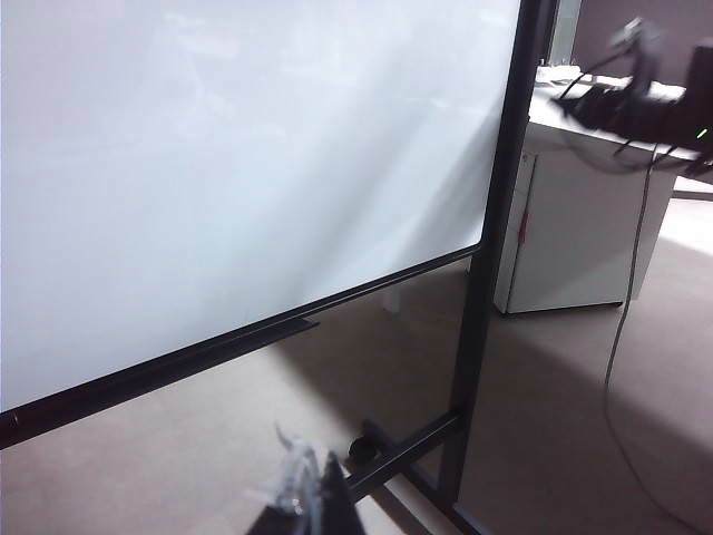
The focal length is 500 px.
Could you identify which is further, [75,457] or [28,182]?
[75,457]

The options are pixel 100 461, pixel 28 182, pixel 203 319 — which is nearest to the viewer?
pixel 28 182

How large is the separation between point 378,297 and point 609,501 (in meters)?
0.996

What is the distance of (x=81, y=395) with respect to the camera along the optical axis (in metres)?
0.434

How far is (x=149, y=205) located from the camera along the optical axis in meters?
0.412

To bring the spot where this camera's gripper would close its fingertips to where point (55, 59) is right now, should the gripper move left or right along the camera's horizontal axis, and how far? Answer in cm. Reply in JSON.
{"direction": "left", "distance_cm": 19.6}

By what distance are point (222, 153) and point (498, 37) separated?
0.363m

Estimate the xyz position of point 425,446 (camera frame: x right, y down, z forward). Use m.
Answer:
(0.105, 0.317, 0.904)

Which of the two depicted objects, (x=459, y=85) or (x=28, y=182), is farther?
(x=459, y=85)

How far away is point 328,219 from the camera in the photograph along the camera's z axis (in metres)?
0.535

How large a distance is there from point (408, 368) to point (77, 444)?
35.16 inches

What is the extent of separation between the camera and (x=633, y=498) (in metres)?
1.145

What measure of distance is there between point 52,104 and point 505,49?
486 mm

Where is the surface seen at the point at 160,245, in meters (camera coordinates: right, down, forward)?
(-0.174, -0.020, 0.431)

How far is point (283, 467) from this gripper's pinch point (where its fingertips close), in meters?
1.206

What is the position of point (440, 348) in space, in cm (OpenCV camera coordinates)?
(24.1, 25.7, 163.1)

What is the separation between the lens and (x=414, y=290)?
195.6 centimetres

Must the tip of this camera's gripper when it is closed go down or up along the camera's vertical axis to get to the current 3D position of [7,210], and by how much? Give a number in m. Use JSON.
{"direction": "up", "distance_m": 0.079}

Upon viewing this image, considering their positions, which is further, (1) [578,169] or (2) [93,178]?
(1) [578,169]

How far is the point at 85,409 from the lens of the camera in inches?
16.87

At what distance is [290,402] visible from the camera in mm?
1388

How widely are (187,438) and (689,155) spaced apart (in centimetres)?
120.3

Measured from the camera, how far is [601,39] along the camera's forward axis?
1.708 meters

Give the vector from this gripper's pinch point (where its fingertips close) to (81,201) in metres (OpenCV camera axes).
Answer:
(-0.203, -0.088, 0.285)

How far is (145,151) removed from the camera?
393 mm

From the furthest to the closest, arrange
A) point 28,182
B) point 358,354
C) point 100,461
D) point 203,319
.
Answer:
point 358,354
point 100,461
point 203,319
point 28,182

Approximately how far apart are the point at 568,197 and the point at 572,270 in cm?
28.5
